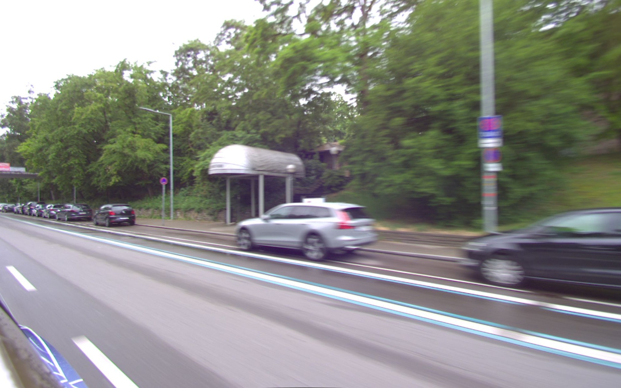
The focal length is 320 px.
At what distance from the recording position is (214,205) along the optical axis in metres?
22.6

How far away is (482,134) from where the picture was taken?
9.78m

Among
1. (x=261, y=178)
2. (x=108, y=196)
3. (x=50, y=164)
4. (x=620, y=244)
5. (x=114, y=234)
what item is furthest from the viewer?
(x=108, y=196)

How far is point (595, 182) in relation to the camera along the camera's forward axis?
40.9 ft

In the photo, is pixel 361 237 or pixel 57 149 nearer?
pixel 361 237

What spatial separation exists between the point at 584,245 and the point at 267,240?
23.3ft

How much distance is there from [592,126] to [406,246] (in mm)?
6681

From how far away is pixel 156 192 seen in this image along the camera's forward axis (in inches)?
1469

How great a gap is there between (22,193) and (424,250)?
7529cm

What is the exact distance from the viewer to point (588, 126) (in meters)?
9.97

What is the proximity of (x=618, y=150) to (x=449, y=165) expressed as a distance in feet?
36.9

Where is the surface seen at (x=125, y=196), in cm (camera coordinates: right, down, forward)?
(-1937, 32, 3464)

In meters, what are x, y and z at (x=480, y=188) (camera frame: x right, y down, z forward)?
(5.56, -0.12, 10.27)

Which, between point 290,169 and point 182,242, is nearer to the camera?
point 182,242

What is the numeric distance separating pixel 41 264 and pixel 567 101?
1647 centimetres

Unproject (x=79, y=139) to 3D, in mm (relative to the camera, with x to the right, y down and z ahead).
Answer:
(-21370, -4897, 30478)

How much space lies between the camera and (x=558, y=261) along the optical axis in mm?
5158

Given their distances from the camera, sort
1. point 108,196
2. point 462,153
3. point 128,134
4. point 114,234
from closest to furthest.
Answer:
point 462,153 < point 114,234 < point 128,134 < point 108,196

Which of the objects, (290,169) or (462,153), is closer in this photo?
(462,153)

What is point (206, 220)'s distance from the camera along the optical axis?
2333 cm

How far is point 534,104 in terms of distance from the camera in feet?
30.5

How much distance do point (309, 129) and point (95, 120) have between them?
2258cm

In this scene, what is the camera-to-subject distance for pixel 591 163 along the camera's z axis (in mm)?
14316
